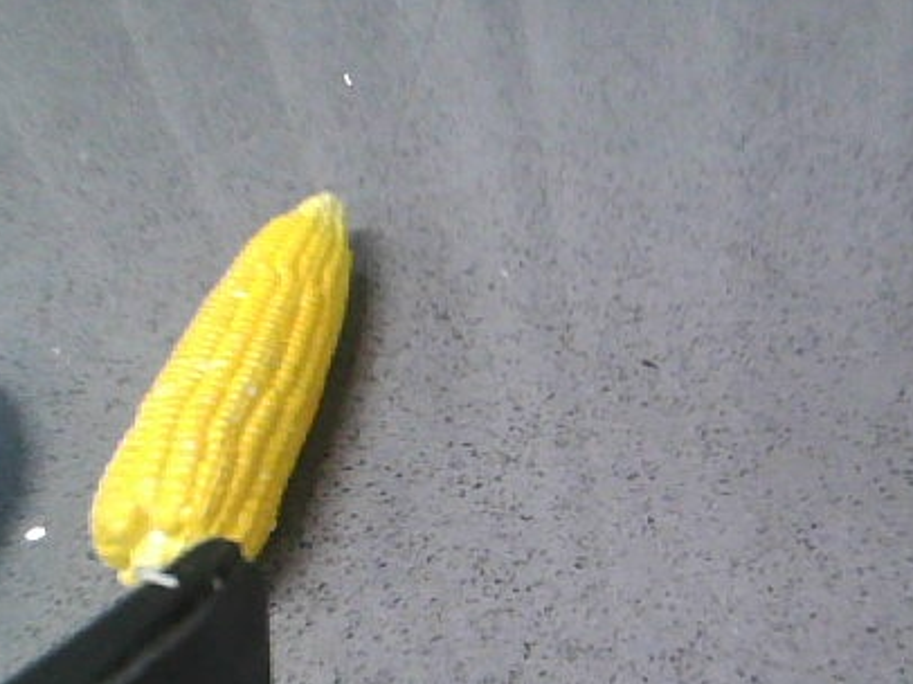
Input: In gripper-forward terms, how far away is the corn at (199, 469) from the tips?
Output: 0.184 meters along the approach axis.
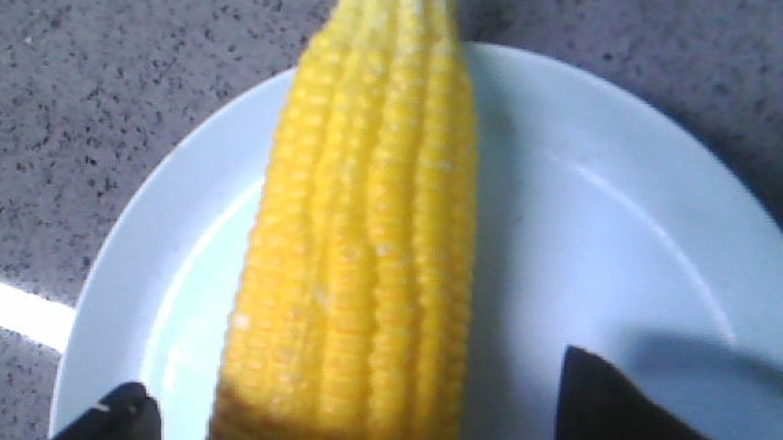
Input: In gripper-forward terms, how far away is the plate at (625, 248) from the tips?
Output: 0.034 meters along the approach axis.
